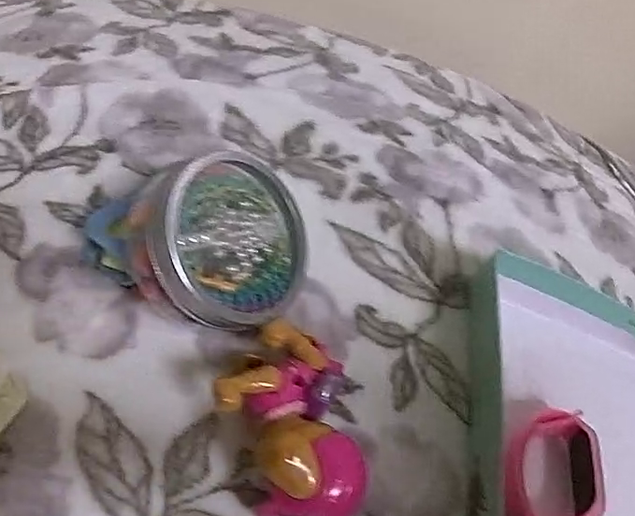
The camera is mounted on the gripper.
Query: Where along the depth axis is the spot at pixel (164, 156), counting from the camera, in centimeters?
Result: About 29.3 centimeters.
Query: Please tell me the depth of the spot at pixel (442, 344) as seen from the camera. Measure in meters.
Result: About 0.267 meters.
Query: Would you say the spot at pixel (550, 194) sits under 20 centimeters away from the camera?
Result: No.
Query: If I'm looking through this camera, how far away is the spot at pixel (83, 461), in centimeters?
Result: About 18.3 centimeters.
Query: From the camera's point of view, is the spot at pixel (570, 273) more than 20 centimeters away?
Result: Yes.
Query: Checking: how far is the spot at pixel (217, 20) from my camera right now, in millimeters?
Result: About 411 millimeters.
